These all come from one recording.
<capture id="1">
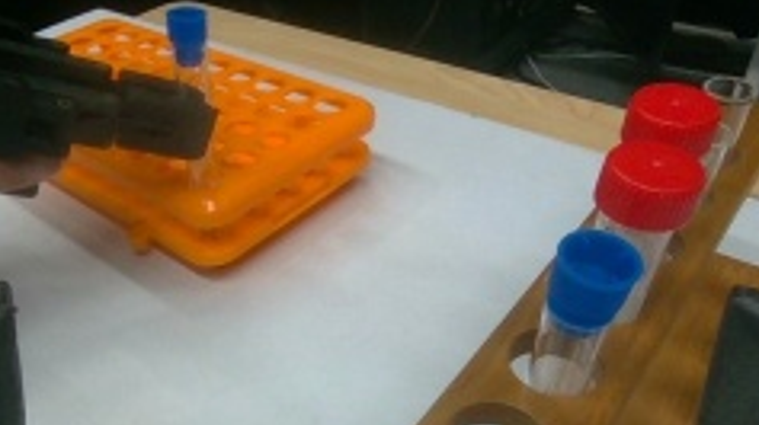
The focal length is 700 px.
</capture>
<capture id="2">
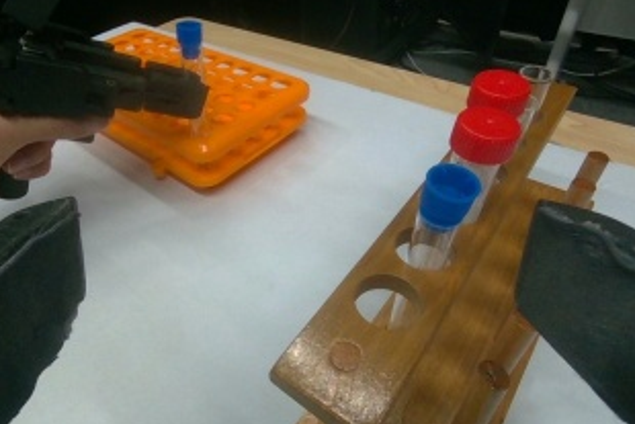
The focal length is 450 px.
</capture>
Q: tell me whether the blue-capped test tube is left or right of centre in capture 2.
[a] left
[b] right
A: [b]
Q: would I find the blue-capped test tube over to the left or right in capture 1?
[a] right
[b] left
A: [a]
